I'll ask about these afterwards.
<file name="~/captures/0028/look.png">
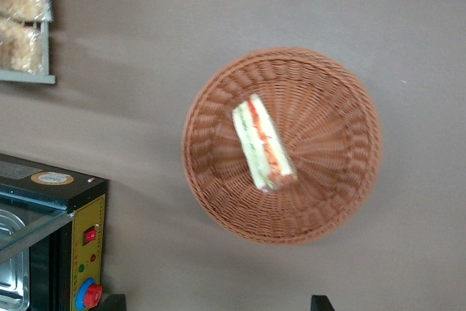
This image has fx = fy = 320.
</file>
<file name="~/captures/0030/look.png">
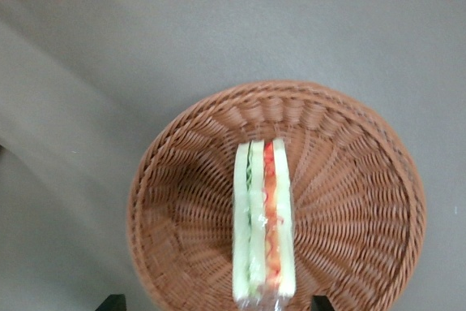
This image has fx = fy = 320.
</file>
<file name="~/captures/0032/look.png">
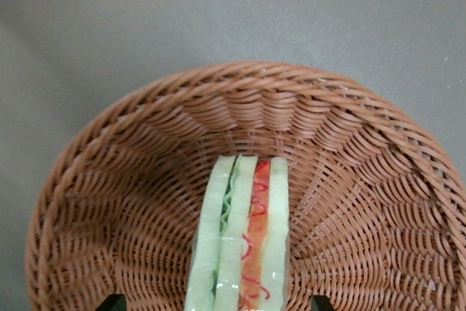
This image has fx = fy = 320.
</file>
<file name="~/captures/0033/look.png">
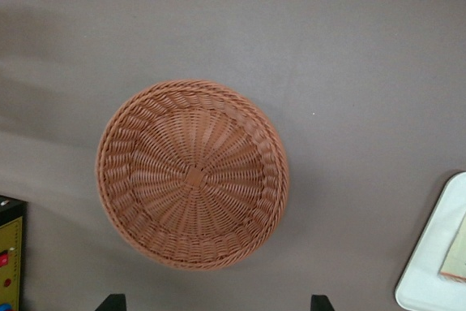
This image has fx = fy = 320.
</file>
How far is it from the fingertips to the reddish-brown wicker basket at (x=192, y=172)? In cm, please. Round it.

36 cm

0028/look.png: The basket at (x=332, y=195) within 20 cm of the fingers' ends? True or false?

False

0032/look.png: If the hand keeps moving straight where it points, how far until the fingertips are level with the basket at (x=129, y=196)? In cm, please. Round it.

8 cm

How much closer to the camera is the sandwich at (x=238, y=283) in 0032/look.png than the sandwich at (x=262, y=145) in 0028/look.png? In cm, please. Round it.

26 cm

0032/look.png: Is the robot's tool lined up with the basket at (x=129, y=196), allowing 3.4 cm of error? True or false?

False

